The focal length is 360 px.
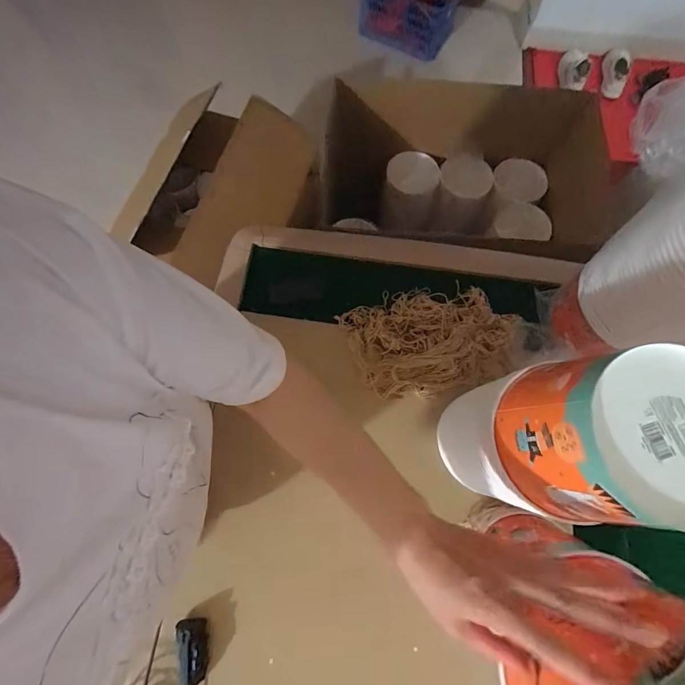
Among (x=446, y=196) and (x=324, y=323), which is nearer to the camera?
(x=324, y=323)

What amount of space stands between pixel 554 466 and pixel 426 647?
1.333ft

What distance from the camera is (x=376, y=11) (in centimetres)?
191.5

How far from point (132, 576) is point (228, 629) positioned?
0.36m

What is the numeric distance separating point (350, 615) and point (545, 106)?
4.223 ft

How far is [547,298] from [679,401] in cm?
41.4

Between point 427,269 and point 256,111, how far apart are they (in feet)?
2.77

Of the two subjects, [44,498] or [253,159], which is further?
[253,159]

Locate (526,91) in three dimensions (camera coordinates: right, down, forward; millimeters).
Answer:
(513, -700, 1014)

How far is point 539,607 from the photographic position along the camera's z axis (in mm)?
237

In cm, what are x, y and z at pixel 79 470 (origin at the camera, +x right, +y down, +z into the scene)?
(-15.2, 7.4, 21.1)

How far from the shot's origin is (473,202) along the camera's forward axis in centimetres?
113.5

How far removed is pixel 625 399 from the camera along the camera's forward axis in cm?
26.6

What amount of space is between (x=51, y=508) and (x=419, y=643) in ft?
1.79

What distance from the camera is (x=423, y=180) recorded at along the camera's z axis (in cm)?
112.2

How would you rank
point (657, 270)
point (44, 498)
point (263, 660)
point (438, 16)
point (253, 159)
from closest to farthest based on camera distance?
1. point (44, 498)
2. point (657, 270)
3. point (263, 660)
4. point (253, 159)
5. point (438, 16)

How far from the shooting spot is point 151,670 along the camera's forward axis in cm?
51.9

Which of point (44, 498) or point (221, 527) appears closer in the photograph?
point (44, 498)

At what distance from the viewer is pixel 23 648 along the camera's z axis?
0.621 feet

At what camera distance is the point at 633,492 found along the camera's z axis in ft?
0.84

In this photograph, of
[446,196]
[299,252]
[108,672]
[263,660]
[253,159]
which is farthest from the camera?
[253,159]

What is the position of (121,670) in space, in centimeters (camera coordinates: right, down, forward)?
(-16.6, 24.6, 27.3)

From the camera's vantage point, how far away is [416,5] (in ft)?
5.94
